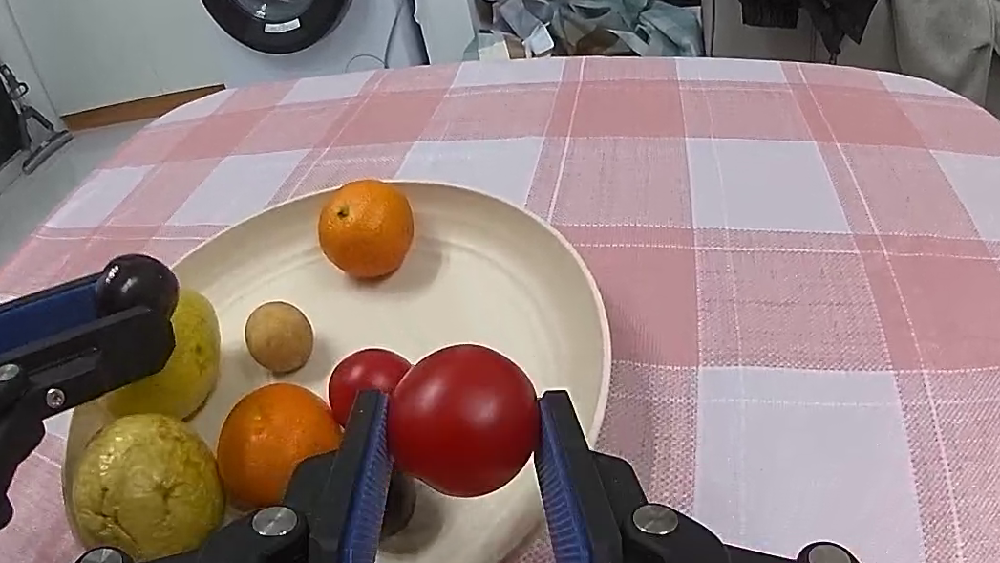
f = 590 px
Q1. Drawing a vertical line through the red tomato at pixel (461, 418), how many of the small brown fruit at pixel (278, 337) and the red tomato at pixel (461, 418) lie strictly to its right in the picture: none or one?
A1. none

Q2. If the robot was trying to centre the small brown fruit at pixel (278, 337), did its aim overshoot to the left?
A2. no

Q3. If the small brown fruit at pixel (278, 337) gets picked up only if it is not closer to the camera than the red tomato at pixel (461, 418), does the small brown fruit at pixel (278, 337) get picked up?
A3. yes

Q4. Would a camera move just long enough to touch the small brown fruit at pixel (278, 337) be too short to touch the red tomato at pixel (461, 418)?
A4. no

